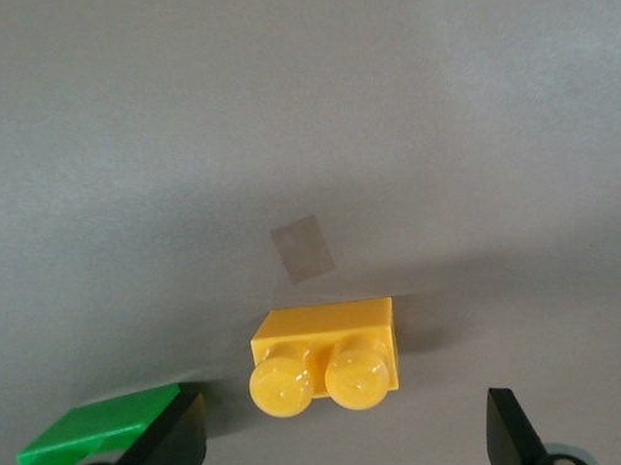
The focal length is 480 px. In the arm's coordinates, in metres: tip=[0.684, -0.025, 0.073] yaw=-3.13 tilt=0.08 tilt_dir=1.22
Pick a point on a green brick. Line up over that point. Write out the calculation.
Green brick: pixel (98, 442)
Spot straight below the gripper: (354, 361)
Gap right in the image ≈ -0.123 m
Gap up in the image ≈ -0.049 m
Image right, in the arm's axes = (cos(yaw), sin(yaw)) = (cos(-3.13), sin(-3.13)) = (-1.000, -0.012)
Image up, in the arm's axes = (-sin(yaw), cos(yaw)) = (0.012, -1.000)
Move = gap right × image right + gap up × image up = -0.123 × (-1.000, -0.012) + (-0.049) × (0.012, -1.000) = (0.122, 0.050) m
Target = tip + move = (0.684, -0.025) + (0.122, 0.050) = (0.806, 0.025) m
Length of the move = √(0.122² + 0.050²) = 0.132 m
Already lined up (within 0.02 m)? 0.132 ≥ 0.02, so no
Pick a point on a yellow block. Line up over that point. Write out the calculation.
Yellow block: pixel (325, 359)
Spot straight below the gripper: (354, 361)
Gap right in the image ≈ -0.014 m
Gap up in the image ≈ -0.007 m
Image right, in the arm's axes = (cos(yaw), sin(yaw)) = (cos(-3.13), sin(-3.13)) = (-1.000, -0.012)
Image up, in the arm's axes = (-sin(yaw), cos(yaw)) = (0.012, -1.000)
Move = gap right × image right + gap up × image up = -0.014 × (-1.000, -0.012) + (-0.007) × (0.012, -1.000) = (0.014, 0.007) m
Target = tip + move = (0.684, -0.025) + (0.014, 0.007) = (0.698, -0.018) m
Length of the move = √(0.014² + 0.007²) = 0.016 m
Already lined up (within 0.02 m)? 0.016 < 0.02, so yes
